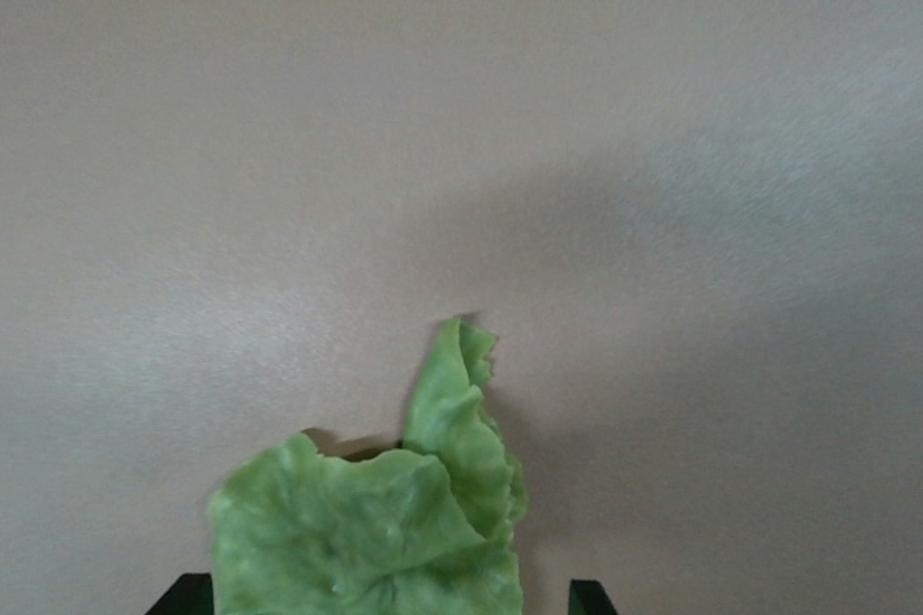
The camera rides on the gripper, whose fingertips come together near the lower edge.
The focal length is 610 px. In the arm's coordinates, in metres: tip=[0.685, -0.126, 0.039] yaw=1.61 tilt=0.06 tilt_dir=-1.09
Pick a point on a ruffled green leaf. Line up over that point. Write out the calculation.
Ruffled green leaf: at (380, 578)
Going straight down, the gripper lands at: (400, 572)
Gap right in the picture ~ -0.007 m
Gap up in the picture ~ -0.005 m
Picture right, in the arm's axes = (cos(yaw), sin(yaw)) = (cos(1.61), sin(1.61)) = (-0.039, 0.999)
Picture up, in the arm's axes = (-sin(yaw), cos(yaw)) = (-0.999, -0.039)
Move = gap right * picture right + gap up * picture up = -0.007 * (-0.039, 0.999) + (-0.005) * (-0.999, -0.039) = (0.005, -0.007) m
Target = tip + move = (0.685, -0.126) + (0.005, -0.007) = (0.690, -0.133) m
Distance to move = sqrt(0.005**2 + (-0.007)**2) = 0.009 m
Lined up before the move (within 0.02 m)? 0.009 < 0.02, so yes
